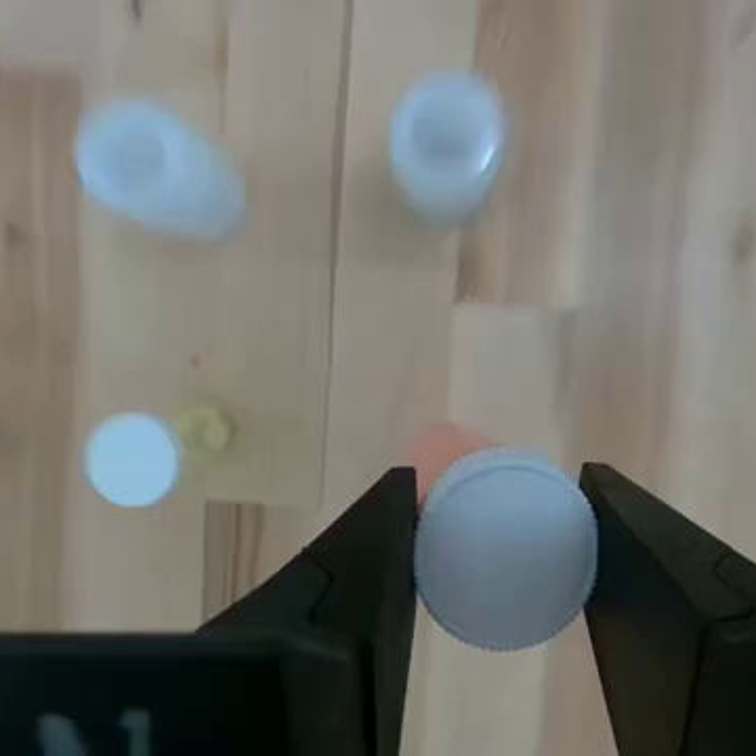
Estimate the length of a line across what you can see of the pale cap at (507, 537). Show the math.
Actual span ≈ 2.7 cm
Opposite edges: (496, 647), (516, 451)
Span in pixels = √((516 − 496)² + (647 − 451)²) = 197 px
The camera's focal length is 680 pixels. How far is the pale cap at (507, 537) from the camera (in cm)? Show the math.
Distance from the camera = focal length × actual span / span in pixels = 680 × 2.7 / 197 = 9.3 cm
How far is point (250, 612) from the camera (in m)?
0.063
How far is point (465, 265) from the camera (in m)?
0.247
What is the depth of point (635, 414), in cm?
25.0
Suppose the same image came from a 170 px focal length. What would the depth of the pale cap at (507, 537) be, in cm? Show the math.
Distance from the camera = focal length × actual span / span in pixels = 170 × 2.7 / 197 = 2.3 cm
